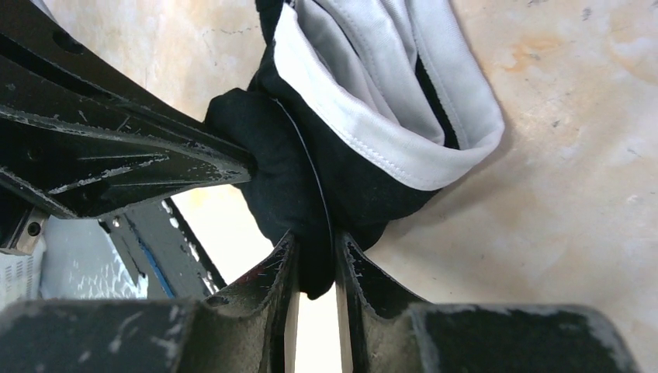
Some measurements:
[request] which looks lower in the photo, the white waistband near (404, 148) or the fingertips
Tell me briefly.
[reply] The fingertips are lower in the photo.
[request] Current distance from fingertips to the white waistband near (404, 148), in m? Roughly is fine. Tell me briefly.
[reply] The distance from the fingertips to the white waistband near (404, 148) is 0.07 m.
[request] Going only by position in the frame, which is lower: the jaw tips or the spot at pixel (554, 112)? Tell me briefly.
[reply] The jaw tips are lower in the frame.
